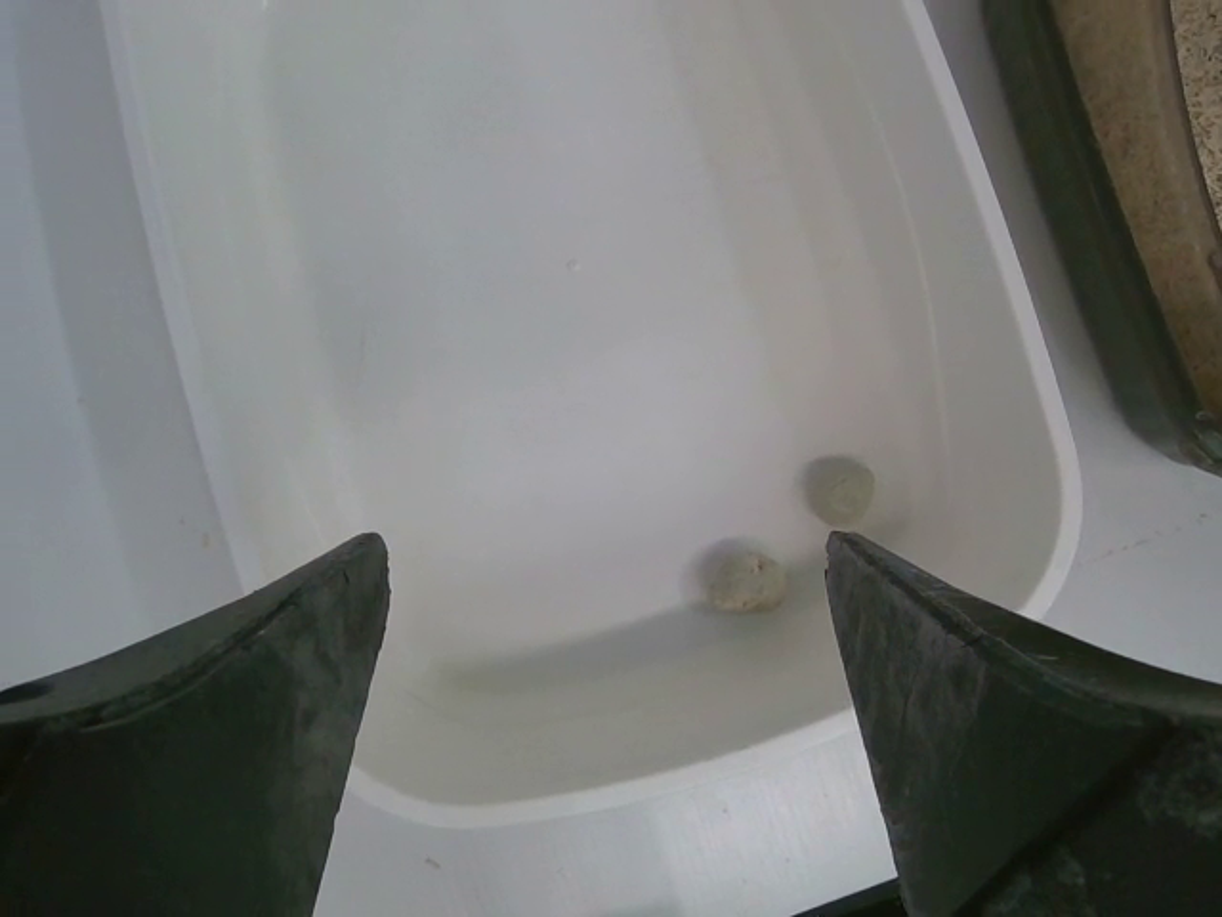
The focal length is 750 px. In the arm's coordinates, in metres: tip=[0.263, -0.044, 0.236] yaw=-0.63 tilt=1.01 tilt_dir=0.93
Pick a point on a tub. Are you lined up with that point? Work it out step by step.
Tub: pixel (537, 285)
Going straight down, the gripper lands at: (604, 559)
Error right in the image ≈ -0.034 m
Error up in the image ≈ 0.140 m
Image right, in the arm's axes = (cos(yaw), sin(yaw)) = (cos(-0.63), sin(-0.63)) = (0.808, -0.589)
Image up, in the arm's axes = (-sin(yaw), cos(yaw)) = (0.589, 0.808)
Move = error right · image right + error up · image up = -0.034 · (0.808, -0.589) + 0.140 · (0.589, 0.808) = (0.055, 0.133) m
Target = tip + move = (0.263, -0.044) + (0.055, 0.133) = (0.318, 0.089) m
Length of the move = √(0.055² + 0.133²) = 0.144 m
Lined up (within 0.02 m)? 0.144 ≥ 0.02, so no
